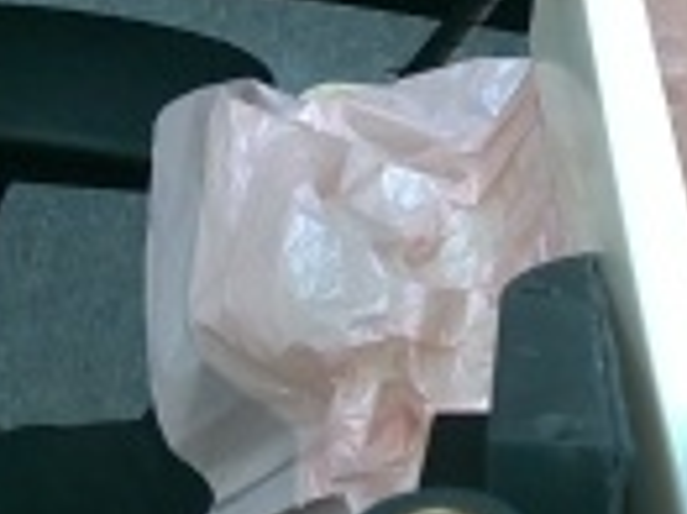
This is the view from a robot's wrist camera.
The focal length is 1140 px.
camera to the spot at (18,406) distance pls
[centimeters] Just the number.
119.6
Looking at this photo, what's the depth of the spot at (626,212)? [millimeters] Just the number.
96
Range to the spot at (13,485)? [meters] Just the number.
0.535
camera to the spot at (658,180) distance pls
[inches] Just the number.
3.9
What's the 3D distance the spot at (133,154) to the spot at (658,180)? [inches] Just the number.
16.1
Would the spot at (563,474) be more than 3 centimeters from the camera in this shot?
yes
